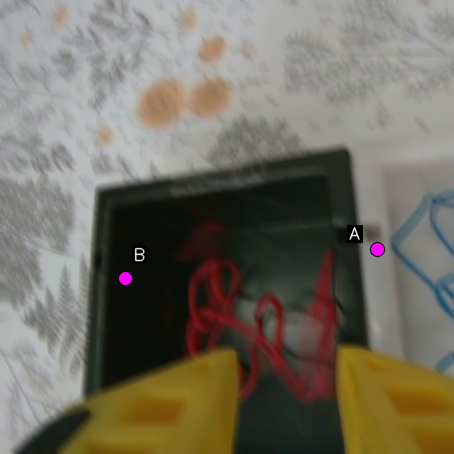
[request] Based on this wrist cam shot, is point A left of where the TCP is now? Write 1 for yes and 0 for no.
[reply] 0
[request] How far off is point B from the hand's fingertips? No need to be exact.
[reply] About 11cm
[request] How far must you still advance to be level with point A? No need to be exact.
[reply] About 5cm
